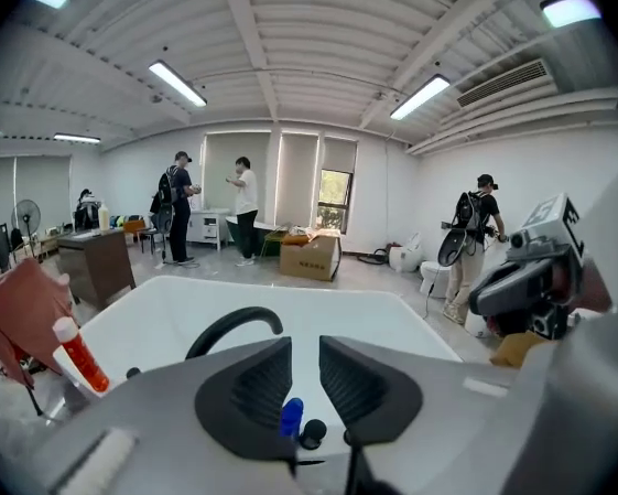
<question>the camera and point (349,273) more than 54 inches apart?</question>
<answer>Yep.</answer>
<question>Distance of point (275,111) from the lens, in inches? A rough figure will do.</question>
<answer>About 108 inches from the camera.</answer>
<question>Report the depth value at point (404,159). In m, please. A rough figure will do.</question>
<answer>It's 3.52 metres away.</answer>
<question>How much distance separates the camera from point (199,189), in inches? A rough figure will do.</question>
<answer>91 inches from the camera.</answer>
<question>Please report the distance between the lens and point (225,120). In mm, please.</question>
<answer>2857 millimetres from the camera.</answer>
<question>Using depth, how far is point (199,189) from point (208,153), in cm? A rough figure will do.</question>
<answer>Roughly 173 centimetres.</answer>
